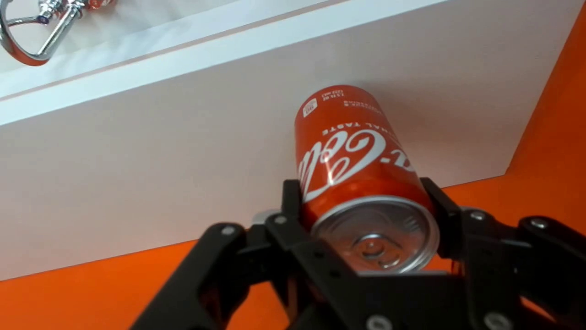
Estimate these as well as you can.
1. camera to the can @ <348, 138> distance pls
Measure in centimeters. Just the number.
15.6
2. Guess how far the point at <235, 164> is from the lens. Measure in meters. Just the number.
0.264
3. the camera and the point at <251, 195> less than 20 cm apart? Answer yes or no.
No
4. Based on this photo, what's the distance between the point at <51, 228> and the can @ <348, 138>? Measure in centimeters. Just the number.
30.8
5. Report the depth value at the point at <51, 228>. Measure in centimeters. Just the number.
31.4
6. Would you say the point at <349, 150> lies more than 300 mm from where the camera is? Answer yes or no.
No
